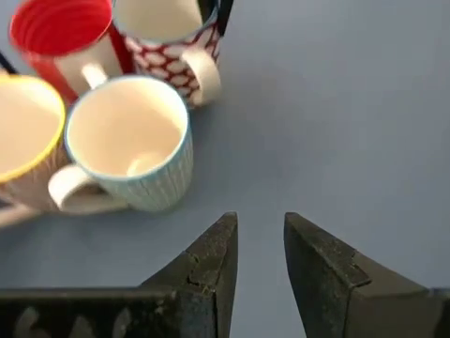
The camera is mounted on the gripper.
Say right or left: where is the red mug at <66, 37> relative to the gripper jaws in the photo?
left
quick one: does the red-patterned mug at <170, 29> move right or left to get to the red mug at <66, 37>?
left
Would you say the gripper sits to the left of the teal-patterned mug at <128, 134>? (yes/no)
no
